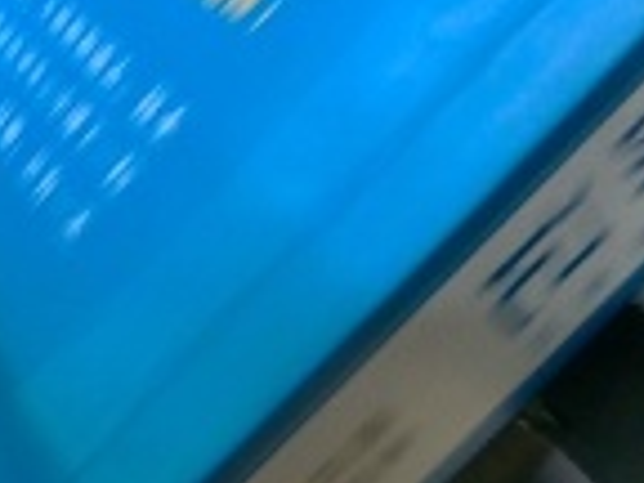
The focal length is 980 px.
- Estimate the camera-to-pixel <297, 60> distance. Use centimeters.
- 9.1 cm
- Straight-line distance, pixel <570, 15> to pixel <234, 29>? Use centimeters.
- 3.1 cm
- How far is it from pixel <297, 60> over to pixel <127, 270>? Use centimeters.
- 2.5 cm
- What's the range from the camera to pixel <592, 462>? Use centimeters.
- 9.3 cm
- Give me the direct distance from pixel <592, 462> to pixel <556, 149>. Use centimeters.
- 3.0 cm
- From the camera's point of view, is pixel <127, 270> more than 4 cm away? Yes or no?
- Yes
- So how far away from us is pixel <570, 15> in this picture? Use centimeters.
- 8.1 cm
